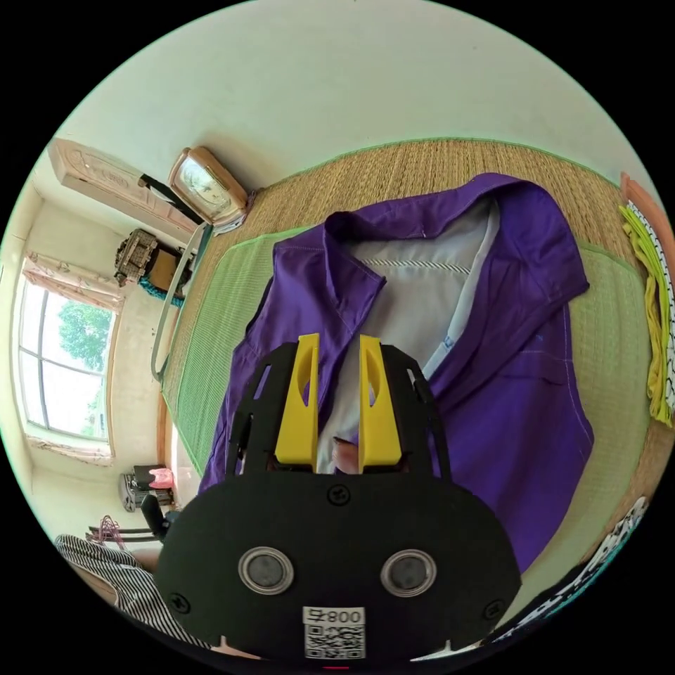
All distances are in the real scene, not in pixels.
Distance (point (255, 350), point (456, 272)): 33.3 cm
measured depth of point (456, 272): 19.5 cm
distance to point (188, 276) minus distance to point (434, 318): 132.9 cm
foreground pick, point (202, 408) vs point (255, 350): Point (255, 350)
